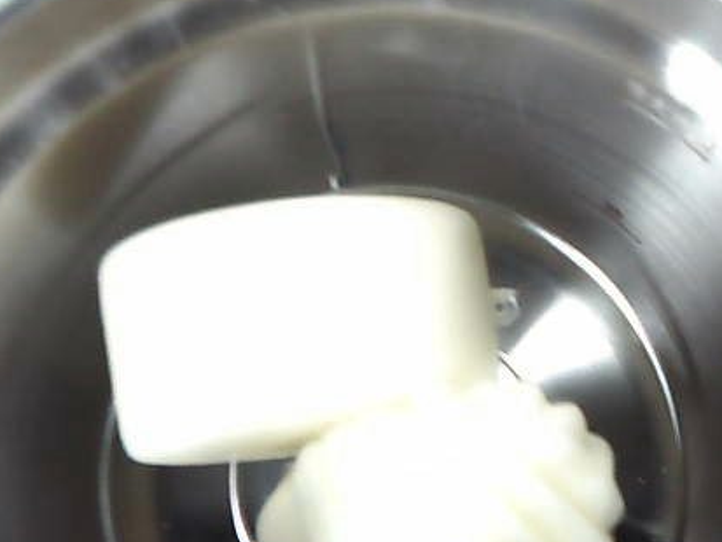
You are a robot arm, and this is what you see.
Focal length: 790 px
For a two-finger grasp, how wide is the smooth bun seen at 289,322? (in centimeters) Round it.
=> Best guess: 3 cm.
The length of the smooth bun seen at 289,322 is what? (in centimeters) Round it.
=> 6 cm or so.
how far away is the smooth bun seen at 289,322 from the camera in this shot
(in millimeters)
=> About 105 mm.
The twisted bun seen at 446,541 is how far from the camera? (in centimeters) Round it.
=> Roughly 10 cm.
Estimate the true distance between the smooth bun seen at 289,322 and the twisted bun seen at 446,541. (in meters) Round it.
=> 0.04 m or so.
